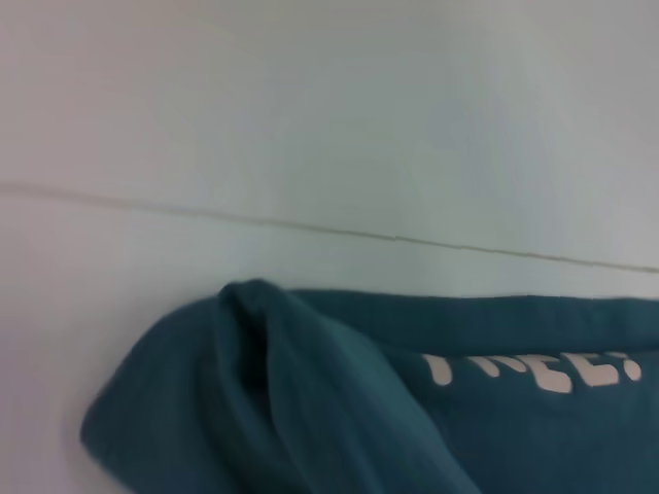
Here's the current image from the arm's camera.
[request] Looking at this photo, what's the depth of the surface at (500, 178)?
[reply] 51.2 cm
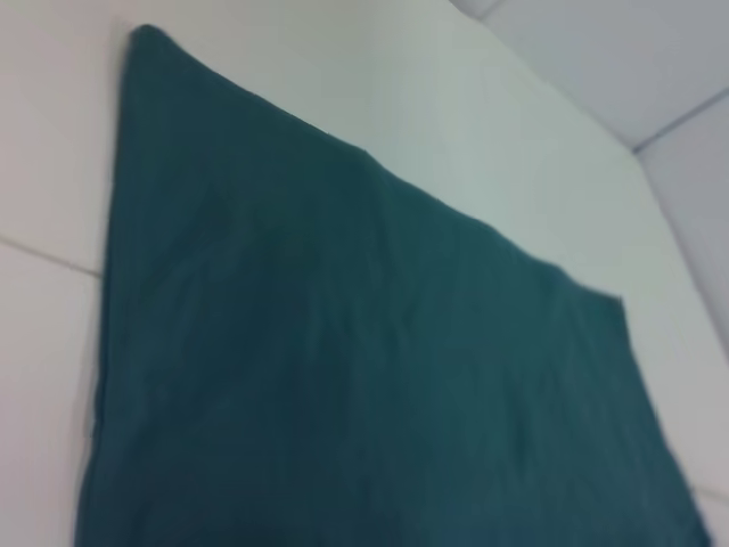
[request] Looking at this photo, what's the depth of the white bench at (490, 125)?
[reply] 70.5 cm
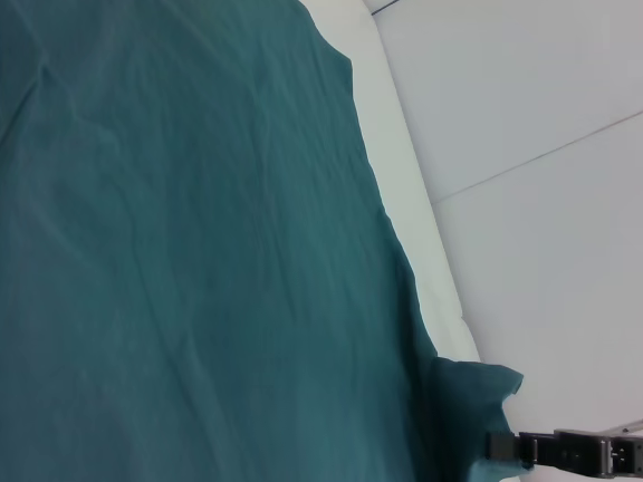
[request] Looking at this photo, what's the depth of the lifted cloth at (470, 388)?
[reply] 56.0 cm
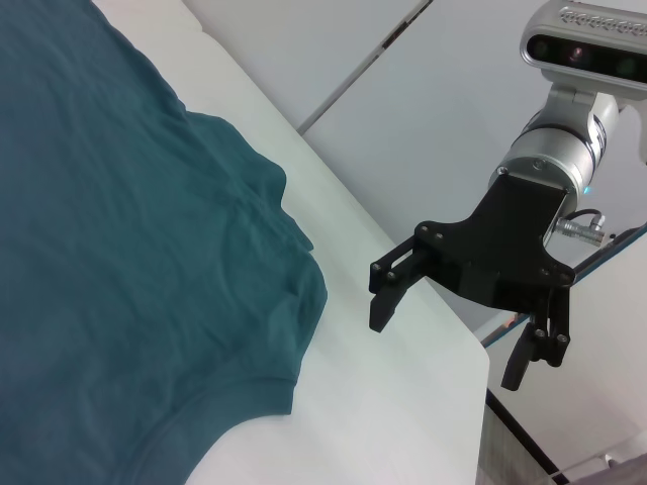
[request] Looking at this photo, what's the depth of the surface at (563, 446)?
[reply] 244.9 cm
